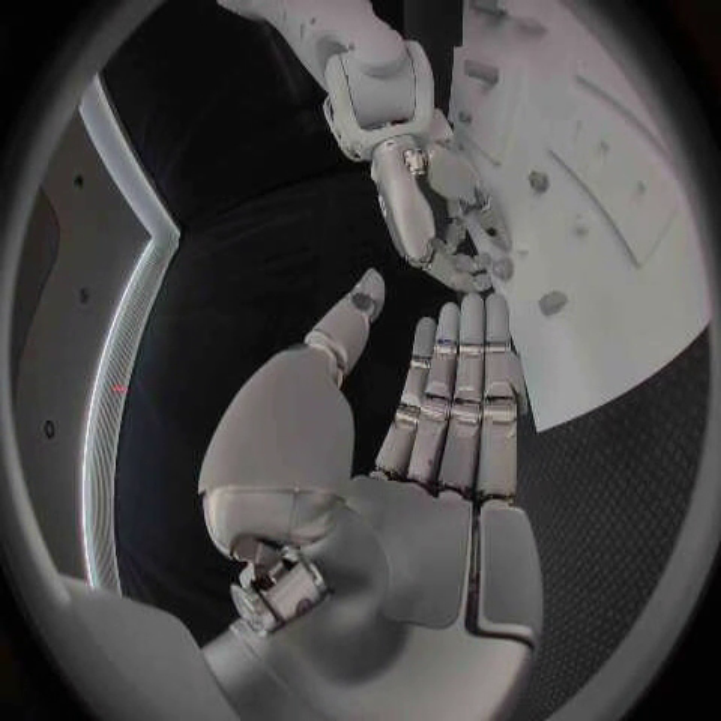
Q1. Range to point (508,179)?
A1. 6.4 in

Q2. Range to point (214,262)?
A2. 40.8 in

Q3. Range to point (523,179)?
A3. 5.5 in

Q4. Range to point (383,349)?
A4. 25.5 in

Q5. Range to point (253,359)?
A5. 30.1 in

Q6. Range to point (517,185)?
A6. 6.0 in

